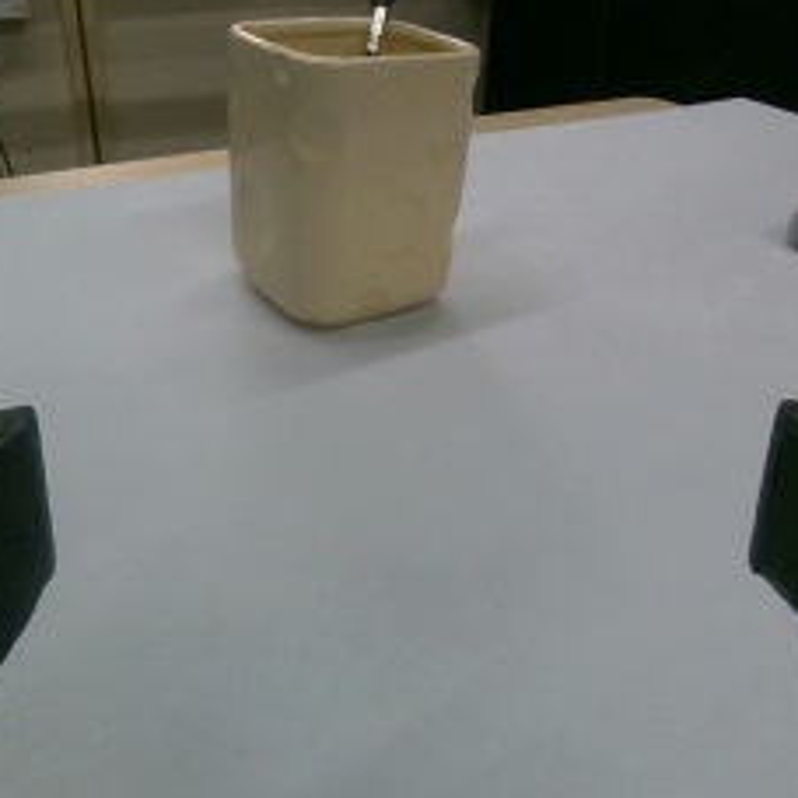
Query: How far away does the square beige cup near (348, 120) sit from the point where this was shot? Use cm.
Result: It's about 26.6 centimetres away.
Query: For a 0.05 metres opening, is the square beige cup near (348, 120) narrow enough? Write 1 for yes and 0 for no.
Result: 0
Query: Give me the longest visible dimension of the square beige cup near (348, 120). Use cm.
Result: close to 13.4 centimetres
